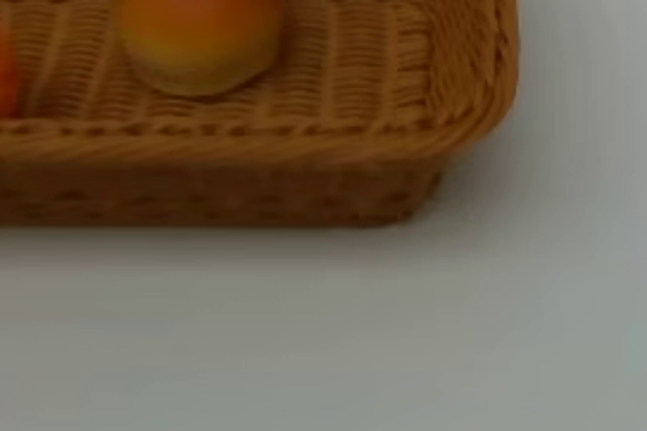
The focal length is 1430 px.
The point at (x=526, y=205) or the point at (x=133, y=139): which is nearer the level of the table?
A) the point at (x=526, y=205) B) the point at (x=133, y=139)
A)
